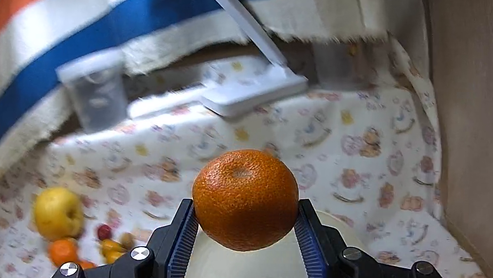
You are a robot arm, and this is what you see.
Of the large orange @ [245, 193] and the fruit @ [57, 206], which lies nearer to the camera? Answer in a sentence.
Of the large orange @ [245, 193] and the fruit @ [57, 206], the camera is closer to the large orange.
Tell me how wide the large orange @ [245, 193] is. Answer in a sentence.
The real-world width of the large orange @ [245, 193] is close to 4.5 cm.
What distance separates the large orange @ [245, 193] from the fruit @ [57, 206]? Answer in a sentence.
In the real scene, the large orange @ [245, 193] and the fruit @ [57, 206] are separated by 33.0 cm, point to point.
